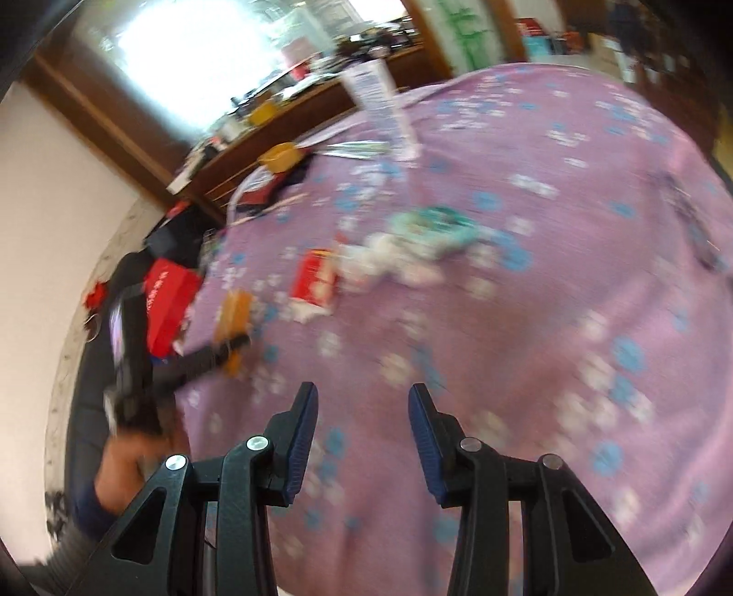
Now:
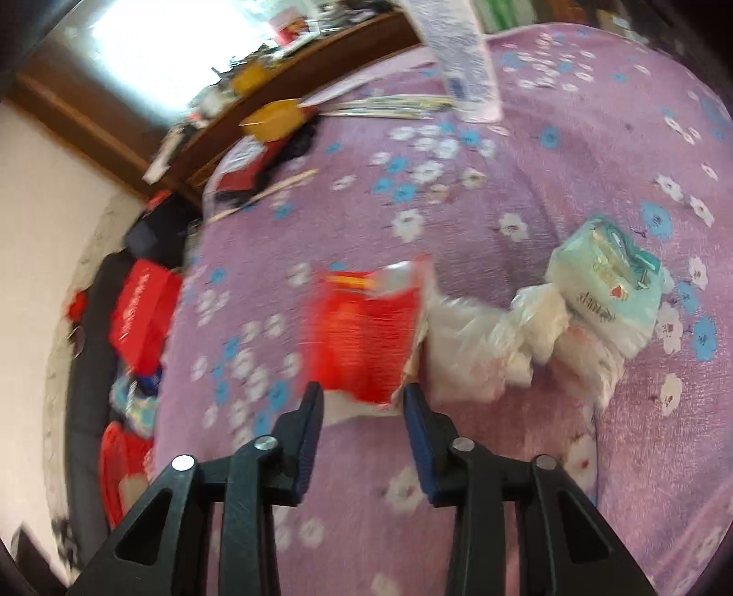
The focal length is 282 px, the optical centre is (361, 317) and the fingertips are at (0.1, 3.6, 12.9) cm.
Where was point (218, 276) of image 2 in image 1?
[238, 259]
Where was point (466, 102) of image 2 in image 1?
[393, 148]
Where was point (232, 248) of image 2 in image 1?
[248, 241]
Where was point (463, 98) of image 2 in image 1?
[392, 146]
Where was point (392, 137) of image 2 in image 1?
[352, 172]
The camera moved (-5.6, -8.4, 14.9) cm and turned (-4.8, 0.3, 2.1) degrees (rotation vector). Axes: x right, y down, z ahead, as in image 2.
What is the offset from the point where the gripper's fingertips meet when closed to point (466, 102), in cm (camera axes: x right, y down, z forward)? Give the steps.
In image 1: (393, 148)
Lens distortion: too large to triangulate
Depth: about 17.8 cm
Right of the camera: about 9.1 cm
Down from the camera: about -18.6 cm
From the fingertips = (right, down, depth) - fingertips = (9.1, -18.6, 17.8) - (0.1, 3.6, 12.9) = (9.0, -22.2, 4.9) cm
Between the fingers? no
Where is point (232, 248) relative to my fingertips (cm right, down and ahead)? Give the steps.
In image 1: (248, 241)
Lens distortion: too large to triangulate
Depth: about 30.4 cm
Right of the camera: about -15.5 cm
Down from the camera: about -8.2 cm
From the fingertips = (right, down, depth) - fingertips = (-15.5, -8.2, 30.4) - (0.1, 3.6, 12.9) = (-15.6, -11.8, 17.5) cm
Between the fingers? no
